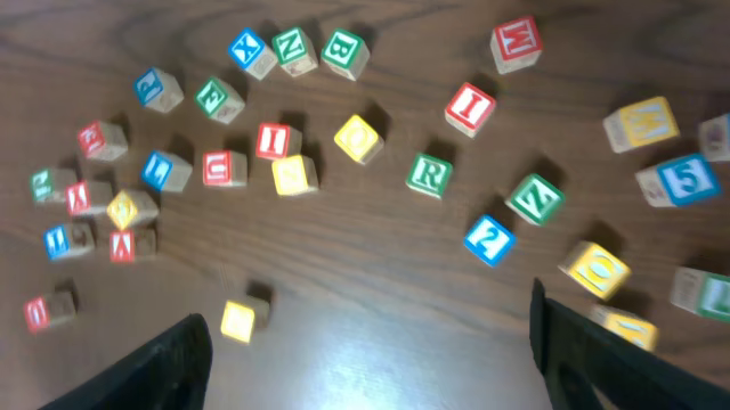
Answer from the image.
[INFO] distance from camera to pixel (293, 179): 33 centimetres.
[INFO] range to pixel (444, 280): 33 centimetres.
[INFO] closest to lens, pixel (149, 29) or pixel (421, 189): Pixel (421, 189).
